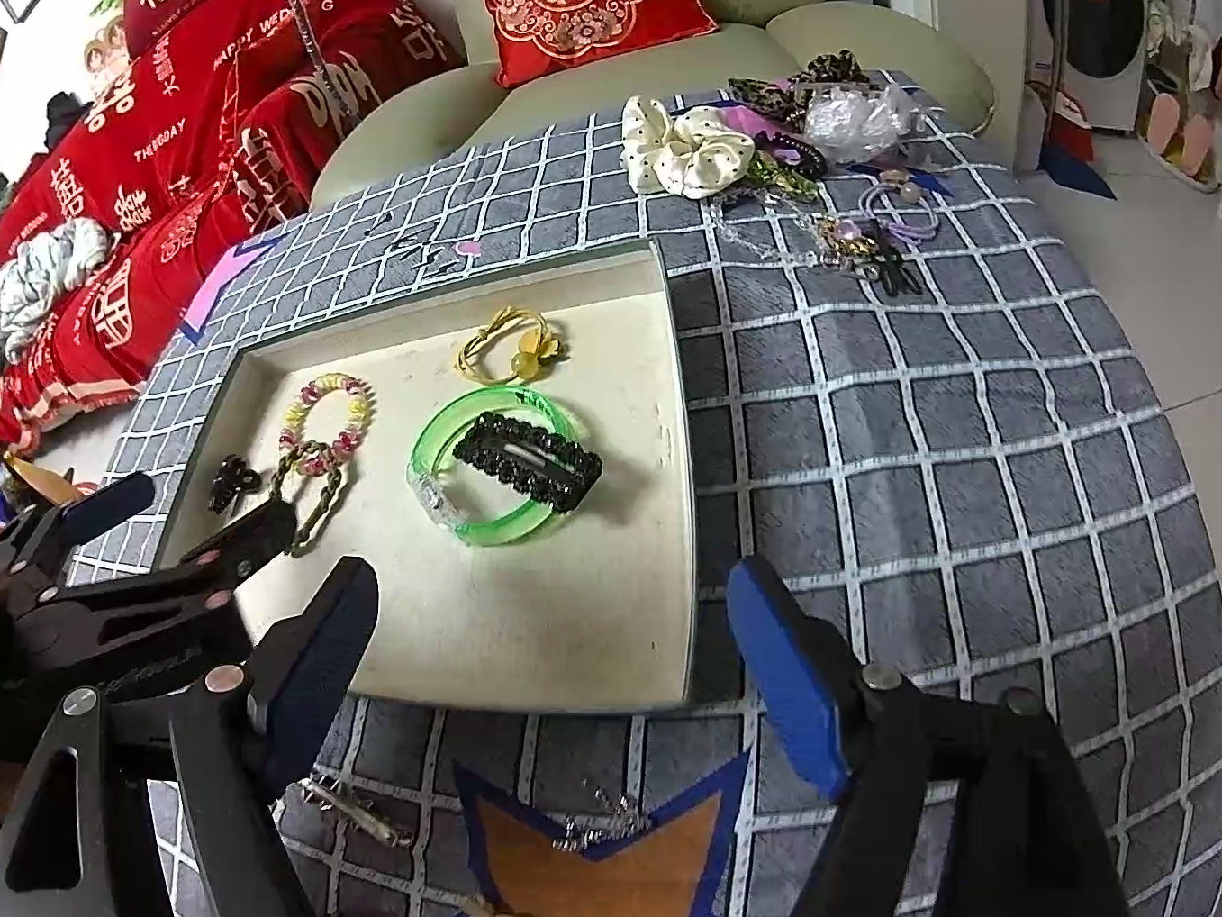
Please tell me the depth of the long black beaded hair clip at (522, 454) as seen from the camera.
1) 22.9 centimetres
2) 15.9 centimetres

1

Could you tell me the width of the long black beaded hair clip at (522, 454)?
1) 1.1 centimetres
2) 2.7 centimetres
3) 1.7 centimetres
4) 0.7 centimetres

2

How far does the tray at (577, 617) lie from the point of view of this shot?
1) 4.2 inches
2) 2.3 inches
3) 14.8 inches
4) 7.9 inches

4

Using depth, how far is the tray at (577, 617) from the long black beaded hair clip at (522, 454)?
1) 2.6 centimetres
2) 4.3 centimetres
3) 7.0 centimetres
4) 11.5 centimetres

3

